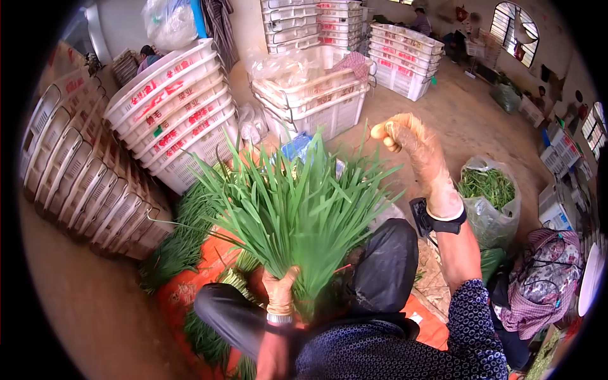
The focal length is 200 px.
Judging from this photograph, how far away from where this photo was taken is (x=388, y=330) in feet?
1.323

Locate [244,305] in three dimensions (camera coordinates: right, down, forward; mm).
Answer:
(-204, 327, 456)

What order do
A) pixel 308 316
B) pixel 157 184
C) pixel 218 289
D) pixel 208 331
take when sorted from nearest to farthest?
pixel 218 289 < pixel 308 316 < pixel 208 331 < pixel 157 184

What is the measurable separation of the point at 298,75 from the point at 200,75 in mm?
486

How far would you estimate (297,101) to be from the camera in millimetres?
864

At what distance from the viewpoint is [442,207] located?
242 mm

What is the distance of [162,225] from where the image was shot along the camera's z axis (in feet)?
2.624

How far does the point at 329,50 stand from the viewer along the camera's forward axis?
1.168 meters

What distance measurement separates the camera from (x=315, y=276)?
419 millimetres

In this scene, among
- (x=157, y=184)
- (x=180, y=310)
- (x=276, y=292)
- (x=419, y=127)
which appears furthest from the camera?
(x=157, y=184)

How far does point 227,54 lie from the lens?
880mm

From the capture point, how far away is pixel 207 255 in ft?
2.880

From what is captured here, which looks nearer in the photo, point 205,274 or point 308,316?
point 308,316

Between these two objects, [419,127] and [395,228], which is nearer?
[419,127]

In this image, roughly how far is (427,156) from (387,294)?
1.344 feet

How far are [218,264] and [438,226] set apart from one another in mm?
957

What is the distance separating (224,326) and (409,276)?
20.64 inches

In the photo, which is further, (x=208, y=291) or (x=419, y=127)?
(x=208, y=291)

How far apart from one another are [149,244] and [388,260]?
112.5cm

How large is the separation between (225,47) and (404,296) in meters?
1.459

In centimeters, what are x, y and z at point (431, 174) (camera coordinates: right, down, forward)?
(15.0, -2.1, 22.2)

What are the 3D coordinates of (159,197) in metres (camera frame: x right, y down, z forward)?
(-0.883, 0.044, 0.834)

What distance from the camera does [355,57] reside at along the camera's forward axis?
0.990m
